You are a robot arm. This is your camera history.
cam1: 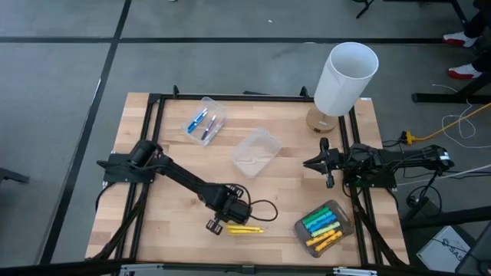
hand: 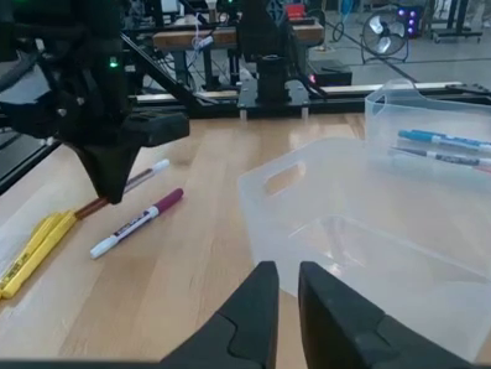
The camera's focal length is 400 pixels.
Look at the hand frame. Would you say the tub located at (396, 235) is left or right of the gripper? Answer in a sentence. In the photo, the tub located at (396, 235) is found to the right of the gripper.
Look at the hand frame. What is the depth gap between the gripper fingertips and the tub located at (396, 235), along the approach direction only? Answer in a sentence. The tub located at (396, 235) lies ahead of the gripper tips, along the gripper axis, by 25.6 centimeters.
